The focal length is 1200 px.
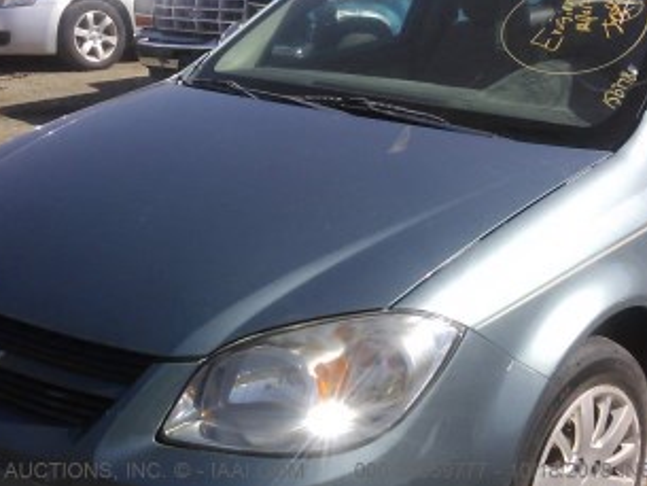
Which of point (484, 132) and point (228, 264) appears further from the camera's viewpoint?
point (484, 132)

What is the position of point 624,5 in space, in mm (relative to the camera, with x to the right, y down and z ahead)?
(913, -720, 3598)

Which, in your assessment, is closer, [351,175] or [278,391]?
[278,391]

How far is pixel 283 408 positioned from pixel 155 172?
947 mm

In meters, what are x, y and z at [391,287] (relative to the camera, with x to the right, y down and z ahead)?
(0.15, 0.10, 2.57)

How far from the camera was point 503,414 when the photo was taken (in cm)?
258

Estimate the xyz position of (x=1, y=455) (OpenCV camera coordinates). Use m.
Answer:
(-0.67, 0.44, 2.51)

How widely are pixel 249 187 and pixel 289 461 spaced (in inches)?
33.9

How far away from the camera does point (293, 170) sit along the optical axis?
3095mm

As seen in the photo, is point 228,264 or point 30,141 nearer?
point 228,264

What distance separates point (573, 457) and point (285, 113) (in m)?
1.32

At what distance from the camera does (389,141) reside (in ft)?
10.8

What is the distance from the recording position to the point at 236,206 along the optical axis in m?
2.92

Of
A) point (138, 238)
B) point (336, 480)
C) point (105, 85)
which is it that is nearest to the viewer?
point (336, 480)

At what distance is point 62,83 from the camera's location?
9.96 m

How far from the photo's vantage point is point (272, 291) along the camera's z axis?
8.45 ft

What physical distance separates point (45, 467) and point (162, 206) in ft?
2.50

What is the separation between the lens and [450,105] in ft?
11.5

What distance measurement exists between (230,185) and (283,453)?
0.87 metres

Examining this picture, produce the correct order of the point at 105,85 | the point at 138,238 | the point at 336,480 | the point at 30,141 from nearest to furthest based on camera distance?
the point at 336,480, the point at 138,238, the point at 30,141, the point at 105,85

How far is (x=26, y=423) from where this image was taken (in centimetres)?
252

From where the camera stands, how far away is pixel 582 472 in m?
2.94

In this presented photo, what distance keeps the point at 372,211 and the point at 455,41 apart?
3.62 feet
